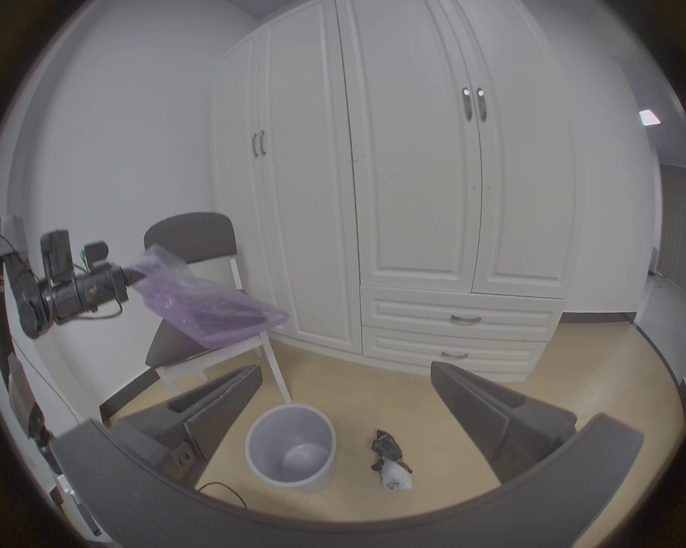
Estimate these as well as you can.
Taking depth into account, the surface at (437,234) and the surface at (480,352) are 20 in apart.
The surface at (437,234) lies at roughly 21 in from the camera.
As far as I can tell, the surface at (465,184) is 18 in from the camera.
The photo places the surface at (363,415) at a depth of 24 in.
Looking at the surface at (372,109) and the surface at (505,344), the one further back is the surface at (505,344).
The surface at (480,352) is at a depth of 24 in.
